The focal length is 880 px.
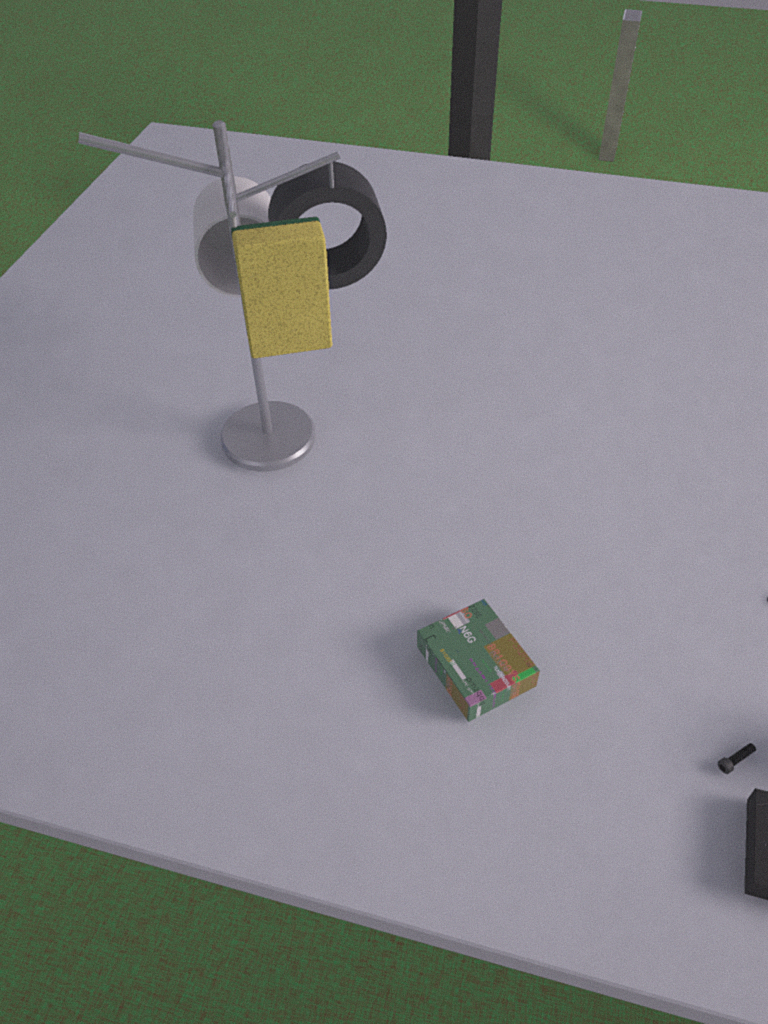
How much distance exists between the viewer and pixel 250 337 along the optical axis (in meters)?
0.711

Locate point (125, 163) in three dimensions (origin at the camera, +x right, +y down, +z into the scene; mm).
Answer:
(-420, -566, 1427)

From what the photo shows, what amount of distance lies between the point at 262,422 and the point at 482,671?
0.384 metres

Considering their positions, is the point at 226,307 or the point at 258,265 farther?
the point at 226,307

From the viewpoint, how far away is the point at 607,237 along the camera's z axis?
1258 mm

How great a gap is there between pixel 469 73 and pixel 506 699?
1.719 meters

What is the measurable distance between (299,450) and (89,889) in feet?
3.516

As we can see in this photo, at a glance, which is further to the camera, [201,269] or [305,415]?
[305,415]

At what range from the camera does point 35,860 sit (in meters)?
1.624

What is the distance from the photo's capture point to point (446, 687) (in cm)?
77.4

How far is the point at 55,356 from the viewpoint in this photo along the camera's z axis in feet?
3.606

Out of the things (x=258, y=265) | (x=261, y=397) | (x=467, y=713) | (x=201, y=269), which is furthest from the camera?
(x=261, y=397)

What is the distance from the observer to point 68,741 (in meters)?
0.751

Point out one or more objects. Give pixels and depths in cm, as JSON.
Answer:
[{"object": "box", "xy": [477, 659], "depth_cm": 76.6}, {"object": "bolt", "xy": [735, 758], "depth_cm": 72.0}]

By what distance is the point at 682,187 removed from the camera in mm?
1347

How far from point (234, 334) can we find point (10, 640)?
0.486 m

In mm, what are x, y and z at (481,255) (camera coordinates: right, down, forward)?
(137, -360, 1233)

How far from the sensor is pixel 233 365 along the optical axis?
1.082m
